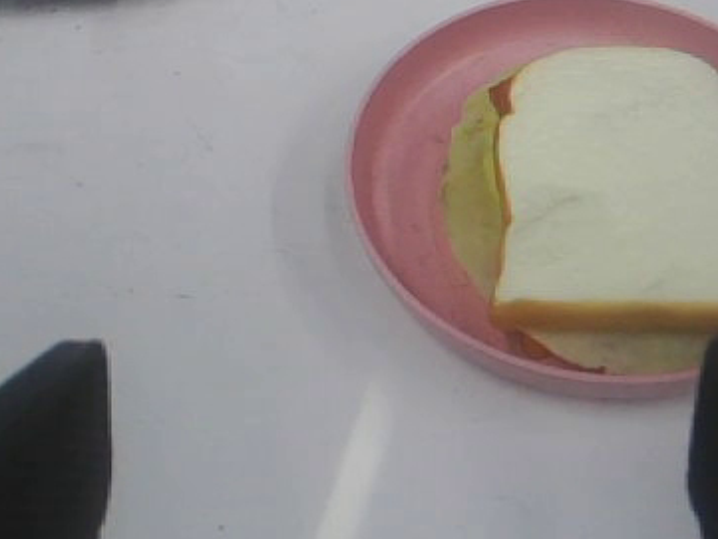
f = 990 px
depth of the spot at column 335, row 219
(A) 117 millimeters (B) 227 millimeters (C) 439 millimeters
C
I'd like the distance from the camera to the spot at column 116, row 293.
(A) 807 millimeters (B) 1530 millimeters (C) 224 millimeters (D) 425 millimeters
D
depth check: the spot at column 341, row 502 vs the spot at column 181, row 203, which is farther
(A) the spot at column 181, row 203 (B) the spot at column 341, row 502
A
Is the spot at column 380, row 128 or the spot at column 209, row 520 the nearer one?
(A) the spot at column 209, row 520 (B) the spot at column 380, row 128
A
